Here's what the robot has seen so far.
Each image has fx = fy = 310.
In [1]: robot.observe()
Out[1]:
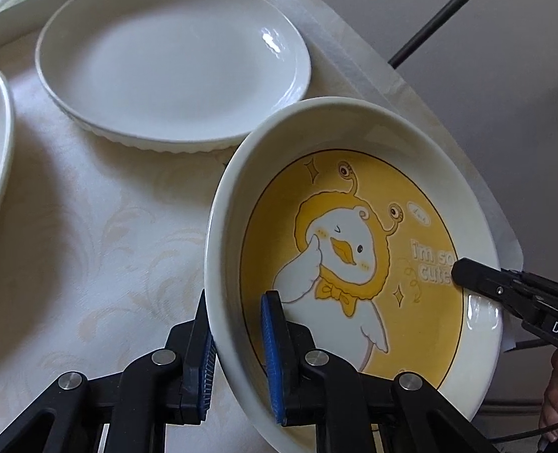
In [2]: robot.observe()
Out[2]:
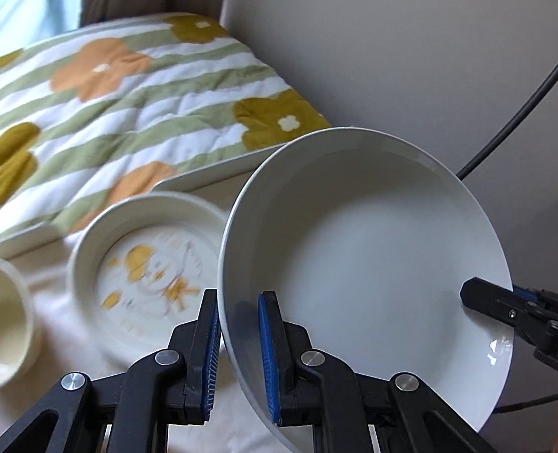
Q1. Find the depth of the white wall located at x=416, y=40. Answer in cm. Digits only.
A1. 56.6

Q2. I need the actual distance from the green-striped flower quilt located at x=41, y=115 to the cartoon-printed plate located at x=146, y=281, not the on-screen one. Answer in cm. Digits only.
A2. 57.0

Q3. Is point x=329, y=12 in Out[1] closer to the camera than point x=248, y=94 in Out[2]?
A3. yep

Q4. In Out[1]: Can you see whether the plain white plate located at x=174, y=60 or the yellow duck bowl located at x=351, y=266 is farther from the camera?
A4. plain white plate

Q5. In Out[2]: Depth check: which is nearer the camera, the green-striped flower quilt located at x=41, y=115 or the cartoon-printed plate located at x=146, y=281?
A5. cartoon-printed plate

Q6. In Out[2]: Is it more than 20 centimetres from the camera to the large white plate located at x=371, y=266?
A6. nope

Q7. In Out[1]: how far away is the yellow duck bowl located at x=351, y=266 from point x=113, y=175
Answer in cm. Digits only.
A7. 12.8

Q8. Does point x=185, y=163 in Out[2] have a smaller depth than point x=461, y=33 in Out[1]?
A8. nope

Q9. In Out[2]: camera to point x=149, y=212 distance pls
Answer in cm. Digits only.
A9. 28.3

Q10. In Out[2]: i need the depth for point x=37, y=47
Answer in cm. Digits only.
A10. 58.5

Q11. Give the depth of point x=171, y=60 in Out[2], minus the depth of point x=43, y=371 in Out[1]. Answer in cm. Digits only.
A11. 62.7

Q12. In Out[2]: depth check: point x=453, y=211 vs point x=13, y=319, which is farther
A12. point x=13, y=319

